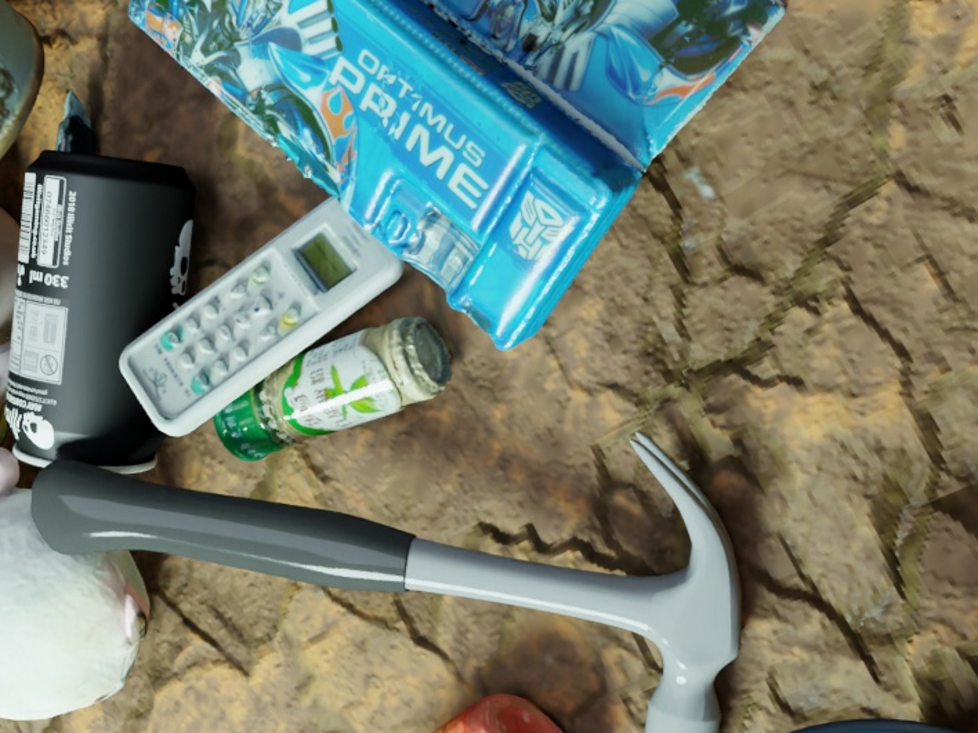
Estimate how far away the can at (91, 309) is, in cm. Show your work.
Edge pixels: (110, 156), (85, 462)
Actual span ≈ 14.8 cm
Apparent span = √((110 − 85)² + (462 − 156)²) = 307 px
Focal length ≈ 1270 px
Depth = focal length × actual span / apparent span = 1270 × 14.8 / 307 = 61.2 cm
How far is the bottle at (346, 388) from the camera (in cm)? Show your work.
Edge pixels: (215, 432), (446, 346)
Actual span ≈ 11.1 cm
Apparent span = √((446 − 215)² + (432 − 346)²) = 246 px
Depth = focal length × actual span / apparent span = 1270 × 11.1 / 246 = 57.3 cm
